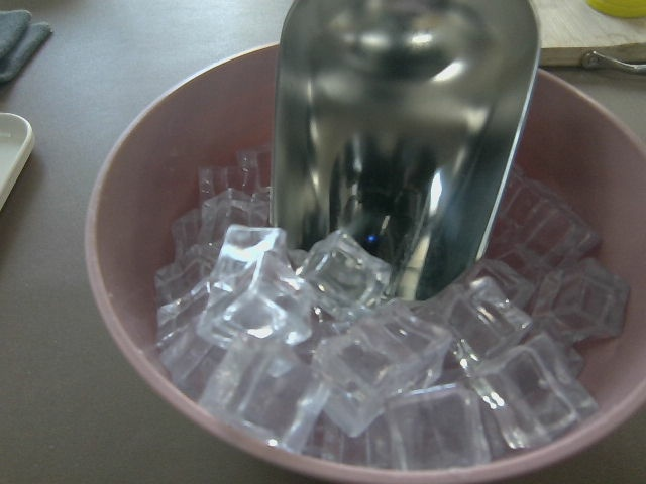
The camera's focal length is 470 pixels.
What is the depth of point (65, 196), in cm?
29.7
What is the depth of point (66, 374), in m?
0.22
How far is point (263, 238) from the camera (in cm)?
16.4
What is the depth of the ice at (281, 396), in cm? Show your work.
Physical size ≈ 3.0 cm
Opposite edges: (220, 364), (318, 415)
Size in the image = √((318 - 220)² + (415 - 364)²) = 110 px
Depth = focal length × physical size / size in the image = 470 × 3.0 / 110 = 12.8 cm
